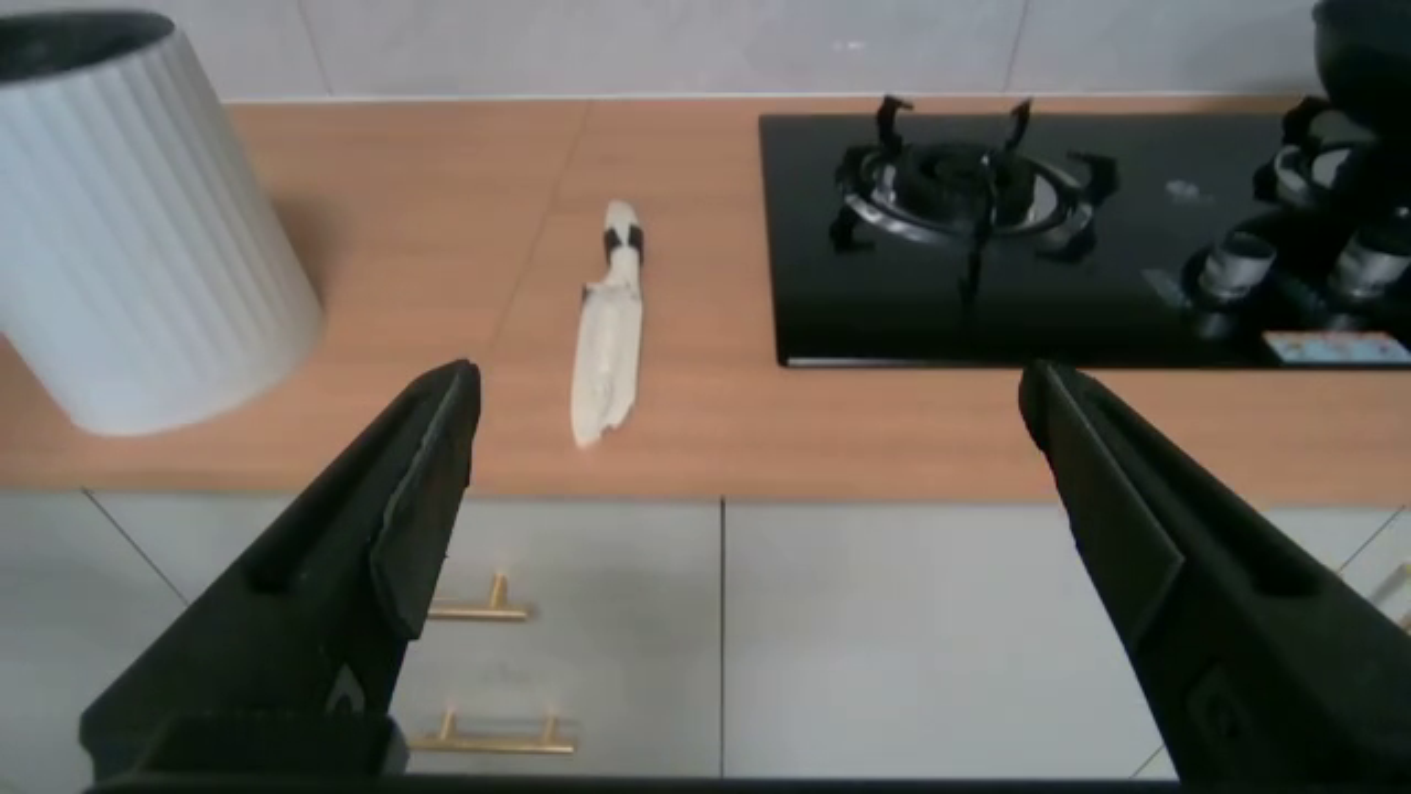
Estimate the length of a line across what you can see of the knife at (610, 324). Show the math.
Real span ≈ 4.6 cm
Opposite edges: (579, 322), (642, 328)
Apparent span = √((642 - 579)² + (328 - 322)²) = 63 px
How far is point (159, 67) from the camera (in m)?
0.364
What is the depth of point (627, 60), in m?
0.857
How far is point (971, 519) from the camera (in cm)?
46.7
